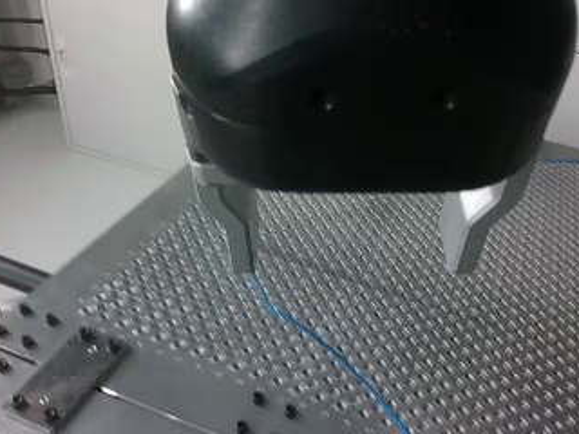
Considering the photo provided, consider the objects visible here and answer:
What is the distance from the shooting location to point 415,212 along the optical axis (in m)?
0.716

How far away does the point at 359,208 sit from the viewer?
0.714 meters

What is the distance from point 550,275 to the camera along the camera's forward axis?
0.633 meters

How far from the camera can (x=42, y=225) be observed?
168.0 cm

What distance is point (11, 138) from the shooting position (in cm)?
206.3

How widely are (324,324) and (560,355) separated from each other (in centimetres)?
23.5

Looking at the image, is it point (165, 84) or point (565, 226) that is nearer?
point (565, 226)

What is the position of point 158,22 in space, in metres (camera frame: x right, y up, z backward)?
(-0.376, 0.559, -1.624)

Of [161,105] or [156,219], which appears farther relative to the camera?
[161,105]

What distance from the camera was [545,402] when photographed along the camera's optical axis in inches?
19.17

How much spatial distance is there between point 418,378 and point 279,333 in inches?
5.41

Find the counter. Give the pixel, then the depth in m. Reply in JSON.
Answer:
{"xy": [574, 344], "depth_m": 0.546}

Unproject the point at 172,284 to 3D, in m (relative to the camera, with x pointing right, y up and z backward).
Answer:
(-0.121, -0.070, -0.573)

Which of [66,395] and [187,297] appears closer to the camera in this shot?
[66,395]

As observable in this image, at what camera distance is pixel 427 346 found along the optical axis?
1.741 ft

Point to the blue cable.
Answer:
(321,340)

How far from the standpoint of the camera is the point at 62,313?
530mm

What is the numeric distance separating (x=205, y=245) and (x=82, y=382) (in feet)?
0.692

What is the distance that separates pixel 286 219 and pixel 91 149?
152.2 centimetres
